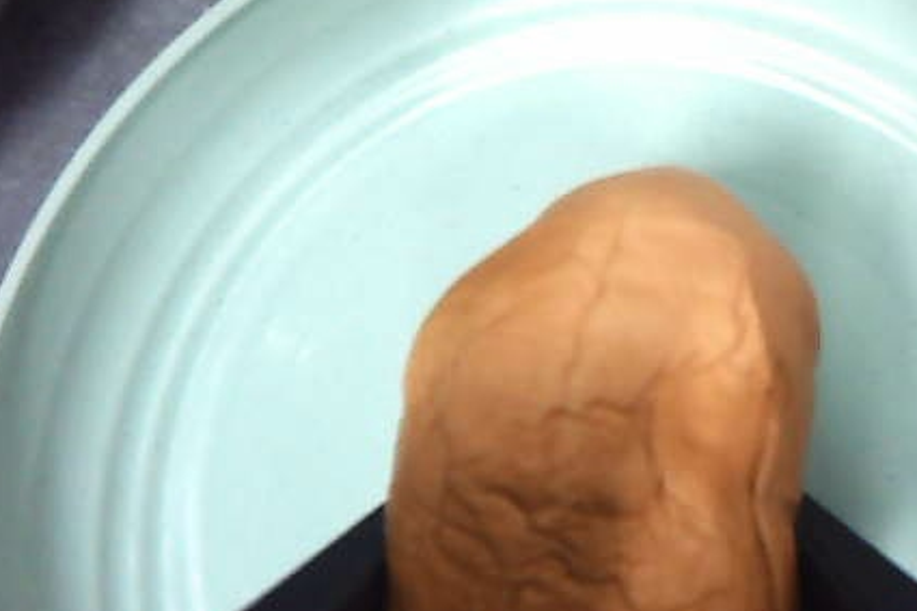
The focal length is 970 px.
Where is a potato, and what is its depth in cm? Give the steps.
Position in the image: (598, 486)
Edges: (394, 483), (794, 511)
Span in pixels = sqrt((794 - 394)**2 + (511 - 483)**2) = 401 px
Actual span ~ 4.0 cm
Depth = focal length * actual span / span in pixels = 970 * 4.0 / 401 = 9.7 cm
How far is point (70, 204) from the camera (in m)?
0.158
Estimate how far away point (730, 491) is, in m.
0.093
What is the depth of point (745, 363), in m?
0.095
